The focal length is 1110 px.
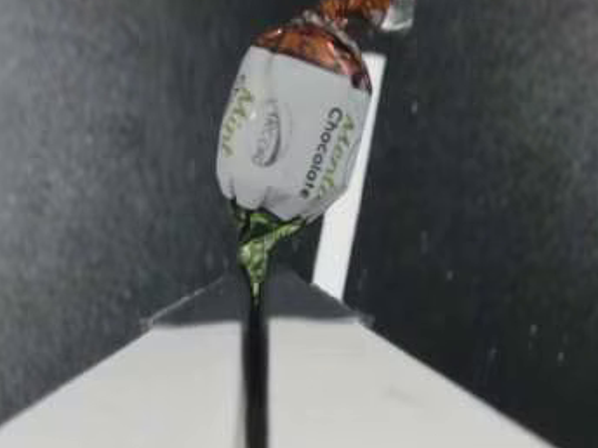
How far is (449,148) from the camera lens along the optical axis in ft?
1.098

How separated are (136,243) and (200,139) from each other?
1.42 inches

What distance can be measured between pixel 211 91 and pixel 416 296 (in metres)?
0.086

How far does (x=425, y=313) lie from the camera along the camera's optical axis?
1.078ft

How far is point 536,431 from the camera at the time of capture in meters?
0.330

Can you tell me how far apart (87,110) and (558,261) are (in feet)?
0.480

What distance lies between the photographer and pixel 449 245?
332 mm

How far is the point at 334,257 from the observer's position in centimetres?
32.8

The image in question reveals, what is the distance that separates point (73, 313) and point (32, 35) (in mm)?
83

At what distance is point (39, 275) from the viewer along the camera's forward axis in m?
0.320

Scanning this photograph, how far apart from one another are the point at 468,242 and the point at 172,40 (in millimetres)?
106

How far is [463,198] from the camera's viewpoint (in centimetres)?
33.3

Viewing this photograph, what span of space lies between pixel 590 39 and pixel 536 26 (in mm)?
17

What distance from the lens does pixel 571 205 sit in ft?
1.102

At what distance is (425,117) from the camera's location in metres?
0.335

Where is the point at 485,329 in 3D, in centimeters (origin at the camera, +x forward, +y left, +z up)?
(33.0, -5.5, -3.1)

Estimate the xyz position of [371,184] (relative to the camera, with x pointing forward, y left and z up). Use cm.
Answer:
(33.1, -2.1, 1.1)

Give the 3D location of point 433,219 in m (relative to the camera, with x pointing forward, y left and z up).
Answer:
(0.332, -0.040, 0.001)
